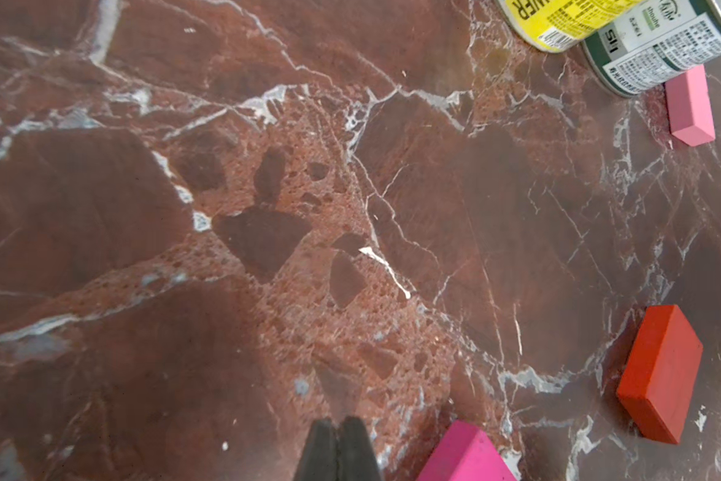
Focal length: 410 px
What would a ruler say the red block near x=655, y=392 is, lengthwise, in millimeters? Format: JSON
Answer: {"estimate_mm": 64}
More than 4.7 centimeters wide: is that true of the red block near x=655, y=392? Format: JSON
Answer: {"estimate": false}
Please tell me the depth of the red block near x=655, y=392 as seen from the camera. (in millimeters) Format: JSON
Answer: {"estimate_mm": 195}
